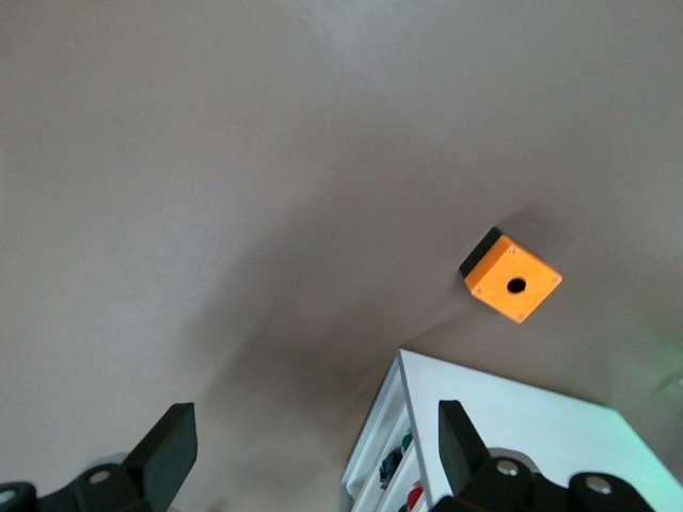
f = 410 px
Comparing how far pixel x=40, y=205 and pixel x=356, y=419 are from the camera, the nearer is pixel x=40, y=205.
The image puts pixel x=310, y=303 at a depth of 21.7 inches.
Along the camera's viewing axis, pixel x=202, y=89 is 17.5 inches out.
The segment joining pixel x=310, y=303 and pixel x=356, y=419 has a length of 8.5 inches.
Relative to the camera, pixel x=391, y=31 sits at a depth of 16.5 inches.
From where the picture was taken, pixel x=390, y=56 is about 16.9 inches away.
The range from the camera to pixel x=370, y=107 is 17.7 inches.
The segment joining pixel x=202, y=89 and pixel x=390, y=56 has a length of 8.0 inches.
